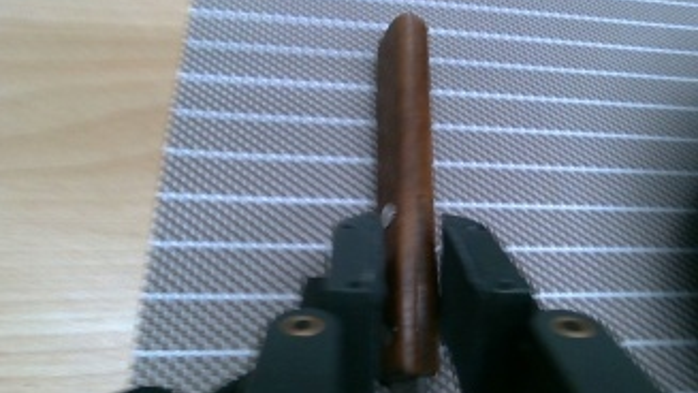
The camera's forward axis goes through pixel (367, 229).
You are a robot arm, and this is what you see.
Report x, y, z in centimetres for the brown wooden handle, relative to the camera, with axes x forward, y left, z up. [11.3, -0.8, 3.9]
